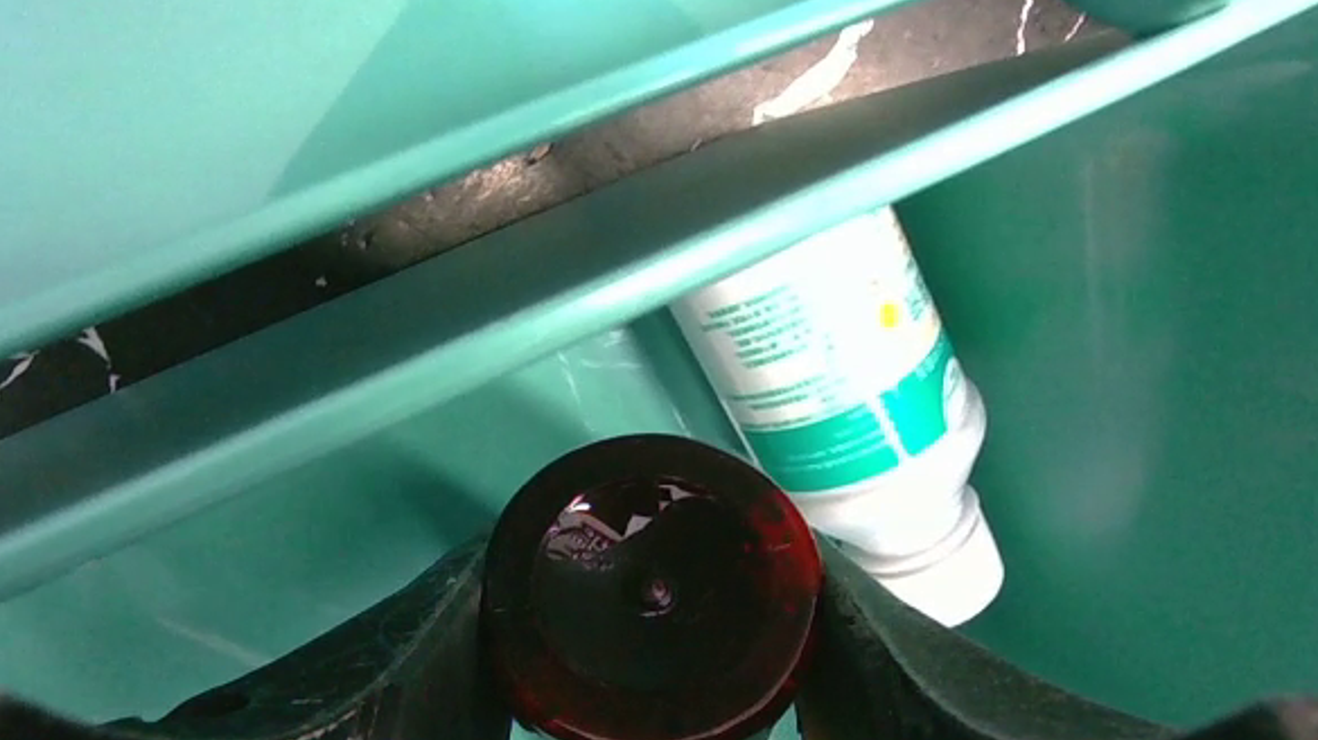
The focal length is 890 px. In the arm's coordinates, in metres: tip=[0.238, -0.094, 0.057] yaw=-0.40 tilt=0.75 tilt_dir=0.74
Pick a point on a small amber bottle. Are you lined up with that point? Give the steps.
Small amber bottle: pixel (653, 569)
Where the gripper would land if it went straight down: (654, 549)
Offset right in the image ≈ -0.011 m
Offset up in the image ≈ 0.007 m, ignoring height (the point only appears below the landing spot because of the viewpoint)
Image right, in the arm's axes = (cos(yaw), sin(yaw)) = (cos(-0.40), sin(-0.40)) = (0.921, -0.389)
Image up, in the arm's axes = (-sin(yaw), cos(yaw)) = (0.389, 0.921)
Move = offset right · image right + offset up · image up = -0.011 · (0.921, -0.389) + 0.007 · (0.389, 0.921) = (-0.007, 0.011) m
Goal = tip + move = (0.238, -0.094) + (-0.007, 0.011) = (0.231, -0.083) m
Distance to move = √((-0.007)² + 0.011²) = 0.013 m
Lined up (within 0.02 m)? 0.013 < 0.02, so yes
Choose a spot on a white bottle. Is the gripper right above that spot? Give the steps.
White bottle: pixel (840, 373)
Where the gripper would land if it went straight down: (654, 549)
Offset right in the image ≈ 0.031 m
Offset up in the image ≈ 0.029 m
Image right, in the arm's axes = (cos(yaw), sin(yaw)) = (cos(-0.40), sin(-0.40)) = (0.921, -0.389)
Image up, in the arm's axes = (-sin(yaw), cos(yaw)) = (0.389, 0.921)
Move = offset right · image right + offset up · image up = 0.031 · (0.921, -0.389) + 0.029 · (0.389, 0.921) = (0.040, 0.015) m
Goal = tip + move = (0.238, -0.094) + (0.040, 0.015) = (0.278, -0.079) m
Distance to move = √(0.040² + 0.015²) = 0.043 m
Lined up (within 0.02 m)? 0.043 ≥ 0.02, so no
